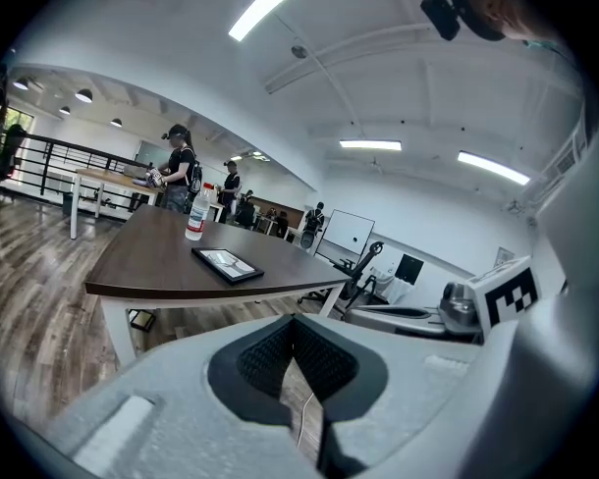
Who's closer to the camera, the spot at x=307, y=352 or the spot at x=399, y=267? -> the spot at x=307, y=352
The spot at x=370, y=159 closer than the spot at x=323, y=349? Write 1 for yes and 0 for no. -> 0
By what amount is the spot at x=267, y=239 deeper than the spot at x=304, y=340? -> 1032mm
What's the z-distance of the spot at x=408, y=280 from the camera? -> 2385mm
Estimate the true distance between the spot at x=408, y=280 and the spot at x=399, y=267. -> 304mm
